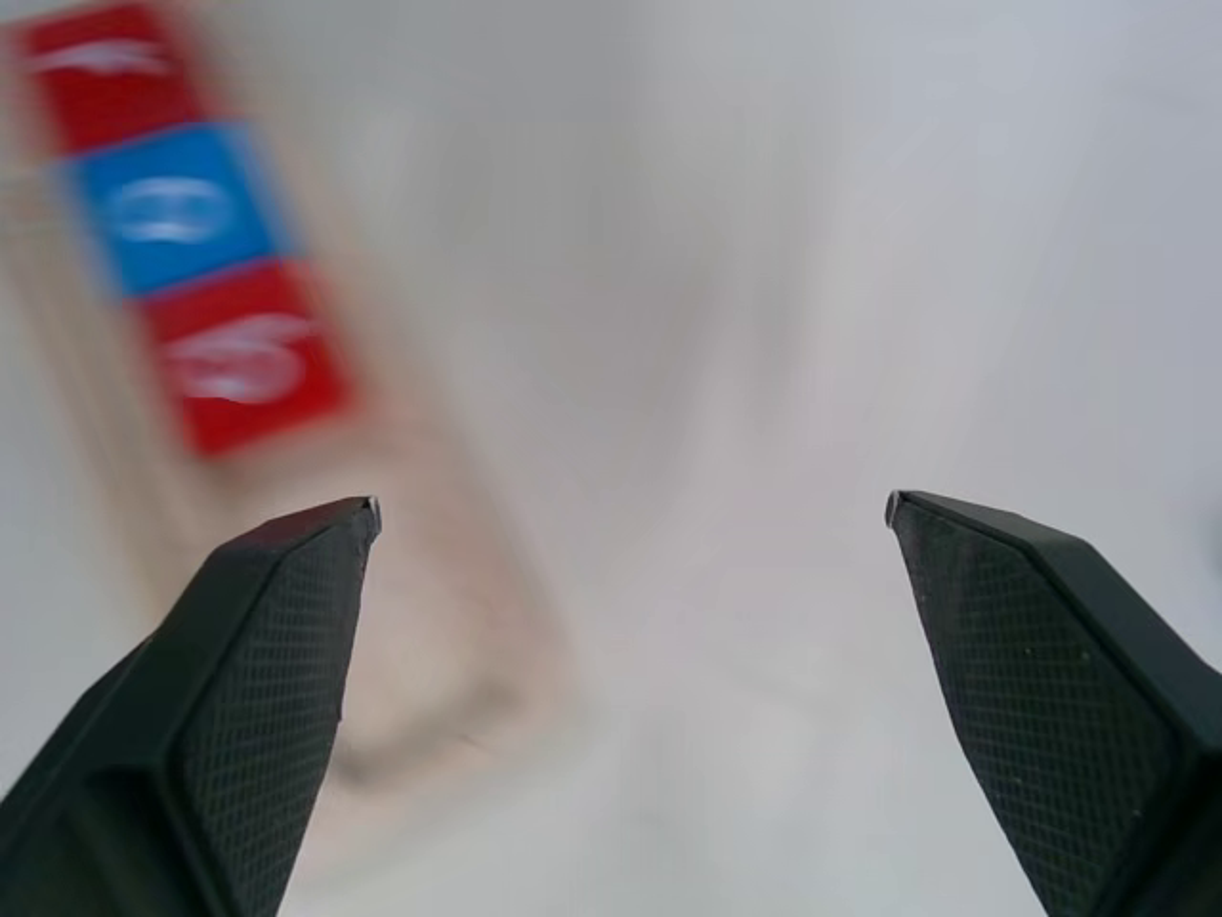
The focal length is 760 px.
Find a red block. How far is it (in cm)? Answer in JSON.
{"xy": [239, 344], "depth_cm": 14.2}
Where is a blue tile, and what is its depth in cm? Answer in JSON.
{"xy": [172, 211], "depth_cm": 14.7}
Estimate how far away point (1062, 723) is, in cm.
6.7
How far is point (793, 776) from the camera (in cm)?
14.2
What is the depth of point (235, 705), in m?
0.063
